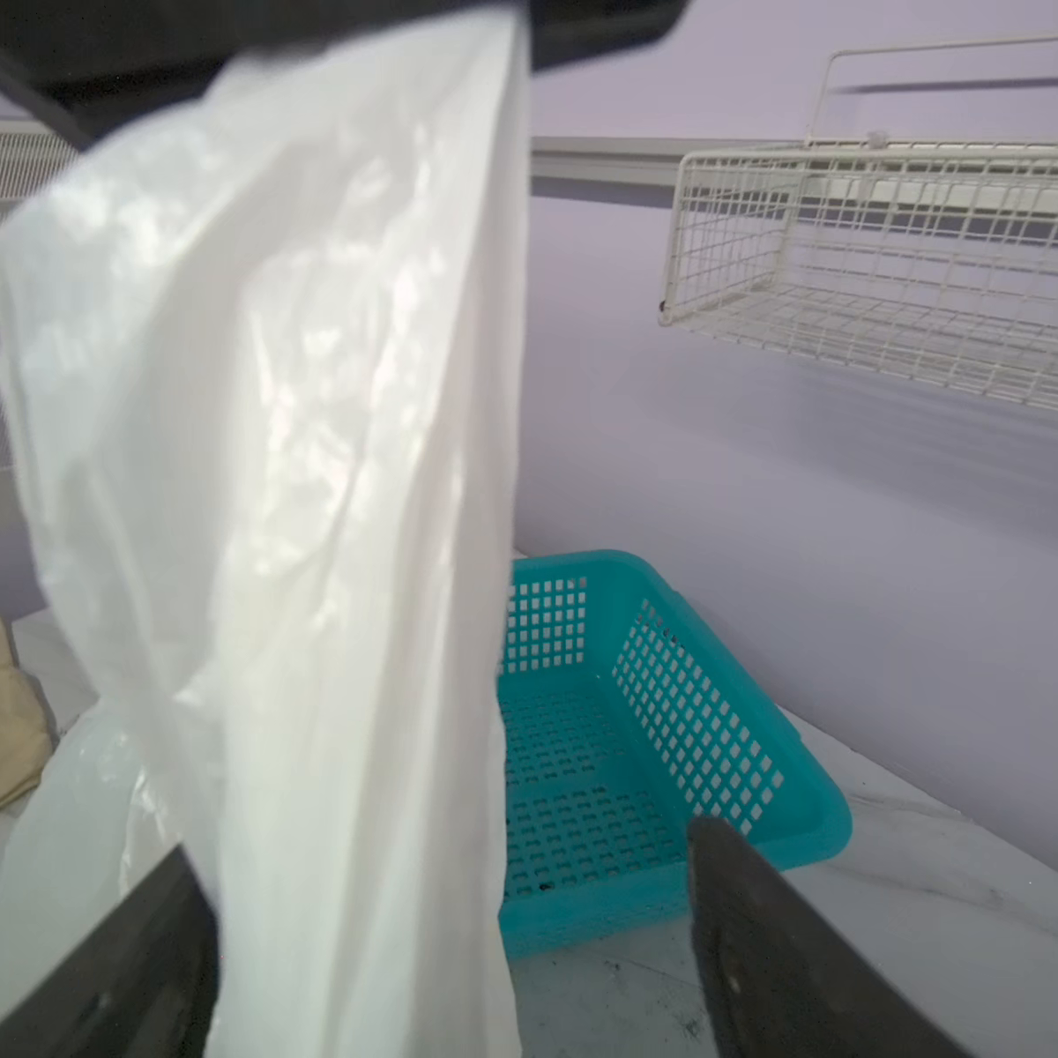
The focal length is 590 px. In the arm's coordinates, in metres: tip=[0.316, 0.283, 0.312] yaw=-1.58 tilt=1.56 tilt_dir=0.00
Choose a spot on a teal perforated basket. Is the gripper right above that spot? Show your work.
Teal perforated basket: at (651, 740)
Going straight down, the gripper lands at: (443, 850)
Offset right in the picture: about 0.165 m
Offset up in the picture: about 0.271 m
Picture right, in the arm's axes = (cos(yaw), sin(yaw)) = (cos(-1.58), sin(-1.58)) = (-0.009, -1.000)
Picture up, in the arm's axes = (-sin(yaw), cos(yaw)) = (1.000, -0.009)
Move = offset right * picture right + offset up * picture up = 0.165 * (-0.009, -1.000) + 0.271 * (1.000, -0.009) = (0.270, -0.167) m
Goal = tip + move = (0.316, 0.283) + (0.270, -0.167) = (0.586, 0.116) m
Length of the move = sqrt(0.270^2 + (-0.167)^2) = 0.317 m
Lined up (within 0.02 m)? 0.317 >= 0.02, so no
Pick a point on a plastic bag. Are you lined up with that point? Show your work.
Plastic bag: at (251, 292)
Going straight down, the gripper lands at: (443, 850)
Offset right in the picture: about -0.020 m
Offset up in the picture: about -0.001 m
Picture right, in the arm's axes = (cos(yaw), sin(yaw)) = (cos(-1.58), sin(-1.58)) = (-0.009, -1.000)
Picture up, in the arm's axes = (-sin(yaw), cos(yaw)) = (1.000, -0.009)
Move = offset right * picture right + offset up * picture up = -0.020 * (-0.009, -1.000) + (-0.001) * (1.000, -0.009) = (-0.001, 0.020) m
Goal = tip + move = (0.316, 0.283) + (-0.001, 0.020) = (0.315, 0.303) m
Length of the move = sqrt((-0.001)^2 + 0.020^2) = 0.02002 m
Lined up (within 0.02 m)? 0.02002 >= 0.02, so no
